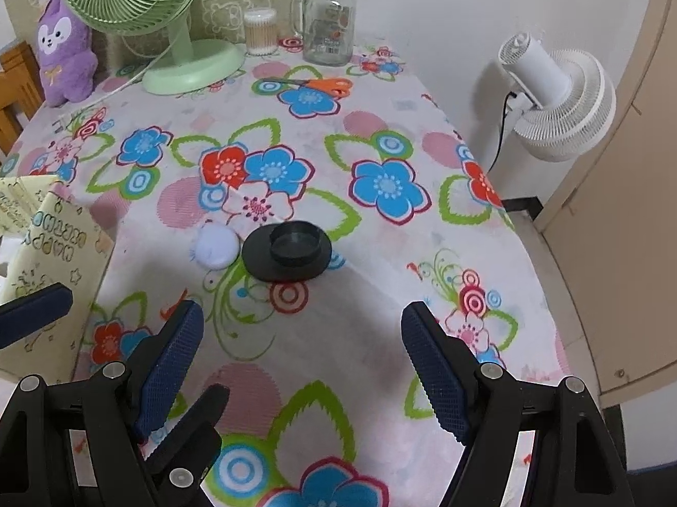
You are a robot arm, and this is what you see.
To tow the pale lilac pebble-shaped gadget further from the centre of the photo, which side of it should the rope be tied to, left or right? Left
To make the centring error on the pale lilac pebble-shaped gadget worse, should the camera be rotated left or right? Right
